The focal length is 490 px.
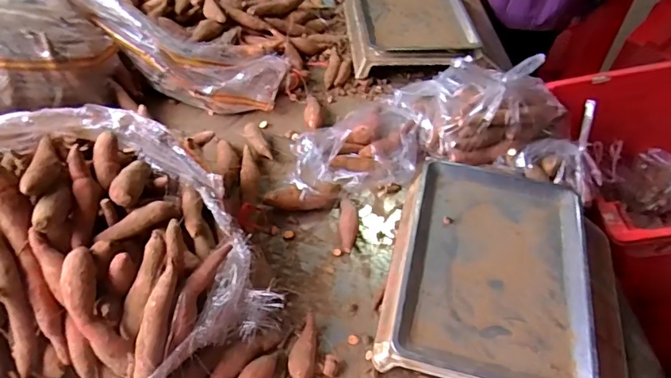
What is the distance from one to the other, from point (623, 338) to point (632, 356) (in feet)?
0.089

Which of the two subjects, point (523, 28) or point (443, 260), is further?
point (523, 28)

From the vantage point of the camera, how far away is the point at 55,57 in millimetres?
804

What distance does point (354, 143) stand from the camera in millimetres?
905

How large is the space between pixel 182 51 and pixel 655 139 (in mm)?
1110

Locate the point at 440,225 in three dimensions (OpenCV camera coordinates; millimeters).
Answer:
(153, 53, 708)

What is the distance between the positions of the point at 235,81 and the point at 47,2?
338mm

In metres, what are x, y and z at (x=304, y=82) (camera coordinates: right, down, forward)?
(-0.065, -0.220, 1.007)

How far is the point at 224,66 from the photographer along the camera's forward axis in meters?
0.930

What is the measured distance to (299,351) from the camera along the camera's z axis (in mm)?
655

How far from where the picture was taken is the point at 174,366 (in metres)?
0.580

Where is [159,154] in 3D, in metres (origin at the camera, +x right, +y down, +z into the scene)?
(-0.243, -0.048, 0.673)

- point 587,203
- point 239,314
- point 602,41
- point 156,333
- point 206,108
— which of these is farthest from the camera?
point 602,41

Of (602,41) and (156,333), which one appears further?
(602,41)

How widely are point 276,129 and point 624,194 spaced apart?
0.765 metres

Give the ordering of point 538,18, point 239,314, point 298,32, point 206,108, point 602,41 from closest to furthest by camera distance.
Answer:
point 239,314, point 206,108, point 298,32, point 538,18, point 602,41

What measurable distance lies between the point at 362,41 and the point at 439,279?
578mm

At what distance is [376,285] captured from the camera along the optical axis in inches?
29.37

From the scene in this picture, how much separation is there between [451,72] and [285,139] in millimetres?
331

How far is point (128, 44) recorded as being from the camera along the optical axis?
900mm

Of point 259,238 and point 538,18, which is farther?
point 538,18

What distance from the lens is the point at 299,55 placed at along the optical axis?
1.068 metres

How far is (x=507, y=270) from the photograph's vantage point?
0.665 meters
